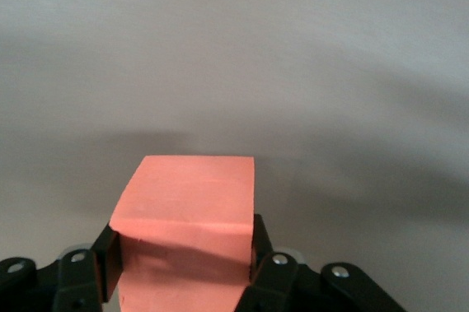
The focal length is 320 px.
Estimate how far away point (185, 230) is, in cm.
12.7
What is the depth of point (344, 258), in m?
0.279
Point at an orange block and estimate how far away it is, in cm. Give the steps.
Location: (182, 217)
Opposite edges: (120, 233), (251, 233)
Apparent size = 251 − 120 = 131 px
True size ≈ 5.4 cm
Distance from the camera = focal length × true size ÷ apparent size = 320 × 5.4 ÷ 131 = 13.2 cm
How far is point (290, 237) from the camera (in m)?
0.272
